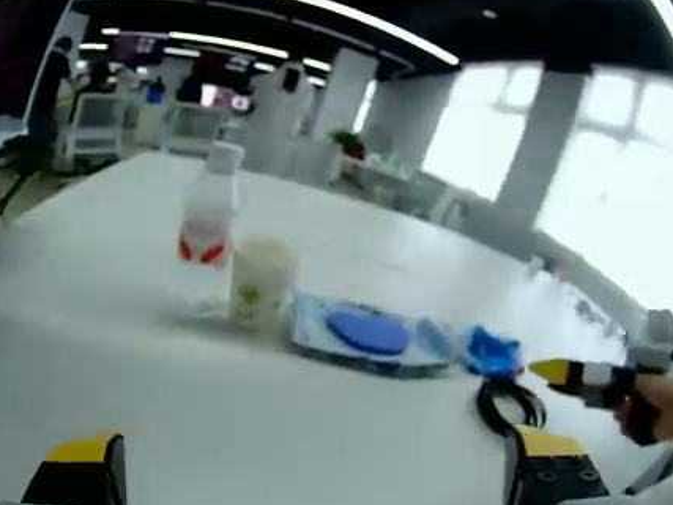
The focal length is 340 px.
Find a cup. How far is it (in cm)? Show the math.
Pixel: (263, 261)
Edge pixels: (261, 328), (266, 236)
Size in pixels = √((266 - 261)² + (328 - 236)²) = 92 px
Physical size ≈ 10.0 cm
Depth = focal length · physical size / size in pixels = 340 · 10.0 / 92 = 37.0 cm
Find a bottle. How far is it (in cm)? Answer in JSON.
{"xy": [211, 201], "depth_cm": 28.7}
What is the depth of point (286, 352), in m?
0.34
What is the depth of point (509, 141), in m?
2.81
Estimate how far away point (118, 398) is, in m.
0.22
